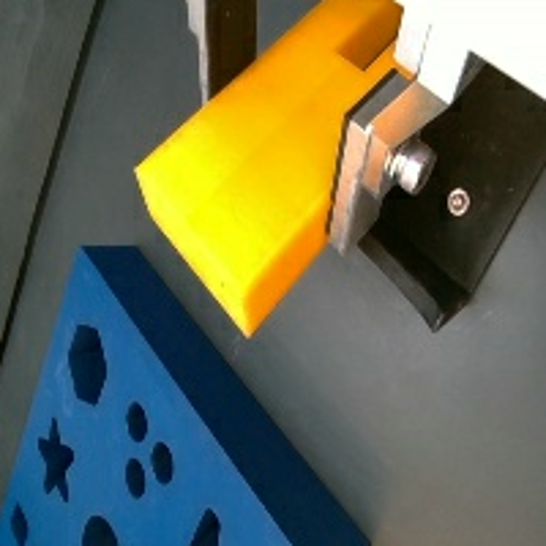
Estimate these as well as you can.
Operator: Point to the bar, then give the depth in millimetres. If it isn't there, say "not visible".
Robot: <257, 197>, 129 mm
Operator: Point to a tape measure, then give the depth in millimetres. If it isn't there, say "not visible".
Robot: not visible
